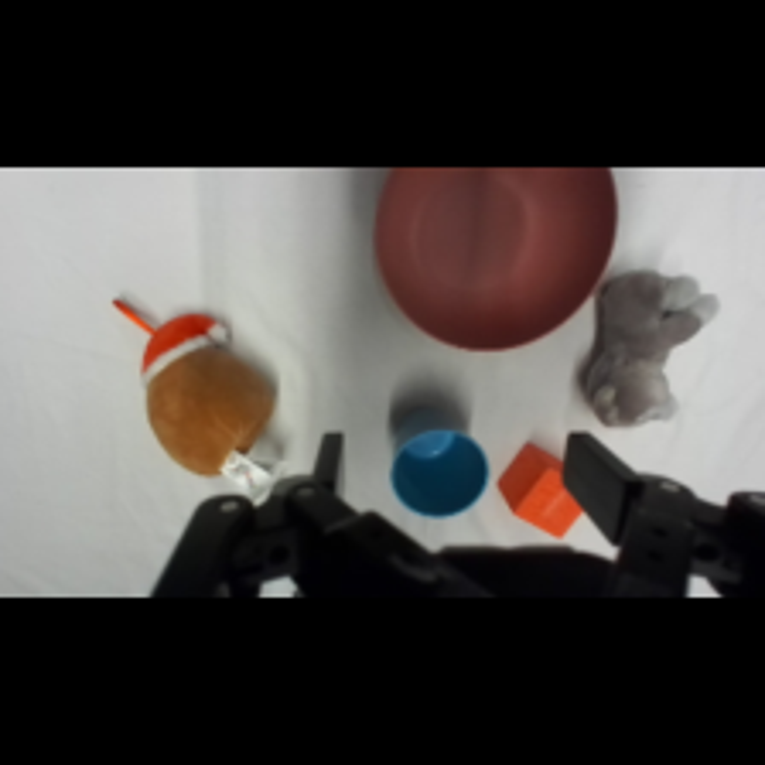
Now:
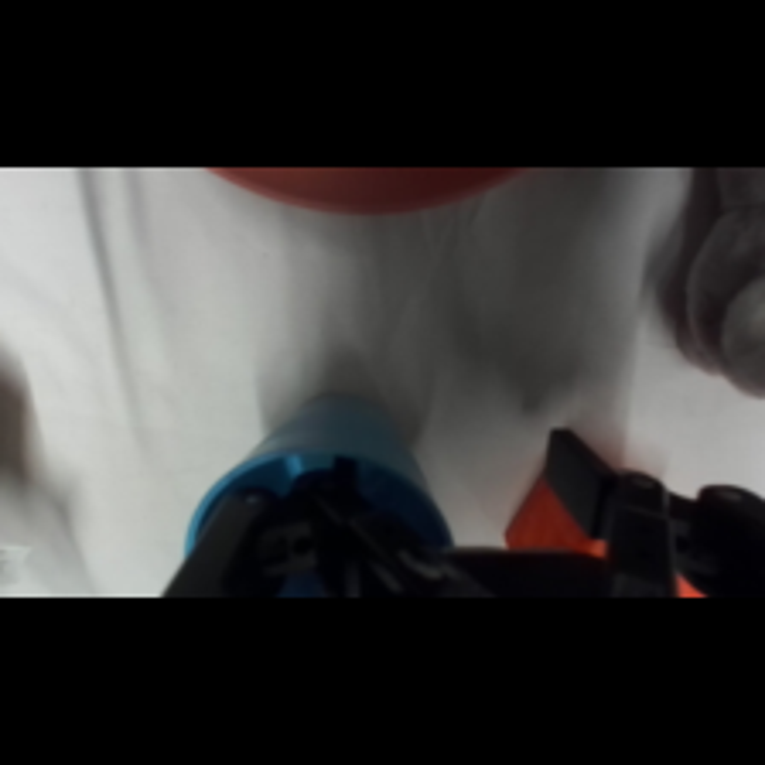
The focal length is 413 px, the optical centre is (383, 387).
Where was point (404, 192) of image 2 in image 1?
[484, 340]
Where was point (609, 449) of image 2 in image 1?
[550, 444]
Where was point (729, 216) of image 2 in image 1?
[604, 354]
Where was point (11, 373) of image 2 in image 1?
[274, 380]
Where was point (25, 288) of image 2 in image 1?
[292, 342]
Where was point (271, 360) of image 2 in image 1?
[401, 387]
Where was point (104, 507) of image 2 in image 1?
[301, 450]
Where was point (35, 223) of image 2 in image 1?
[306, 315]
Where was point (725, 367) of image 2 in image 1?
[595, 414]
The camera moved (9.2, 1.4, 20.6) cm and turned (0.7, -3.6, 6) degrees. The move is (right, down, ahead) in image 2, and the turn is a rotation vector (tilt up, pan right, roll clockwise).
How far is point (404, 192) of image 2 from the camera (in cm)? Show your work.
Same point in image 1: (484, 340)
Lens distortion: small
With the camera's turn undone = (484, 340) rotated by (-0.7, 3.6, -6) degrees = (506, 333)
Disparity in y = 333 - 192 = 141 px
Pixels from centre = 333 - 387 = -54 px
Depth = (focal length * move down - pixels from centre * move ahead) / disparity = (413 * 1.4 - (-54) * 20.6) / 141 = (578.2 - (-1112.4)) / 141 = 1690.6 / 141 = 12.0 cm
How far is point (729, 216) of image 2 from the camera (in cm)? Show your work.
Same point in image 1: (604, 354)
Lens distortion: small
With the camera's turn undone = (604, 354) rotated by (-0.7, 3.6, -6) degrees = (634, 333)
Disparity in y = 333 - 216 = 117 px
Pixels from centre = 333 - 387 = -54 px
Depth = (focal length * move down - pixels from centre * move ahead) / disparity = (413 * 1.4 - (-54) * 20.6) / 117 = (578.2 - (-1112.4)) / 117 = 1690.6 / 117 = 14.4 cm
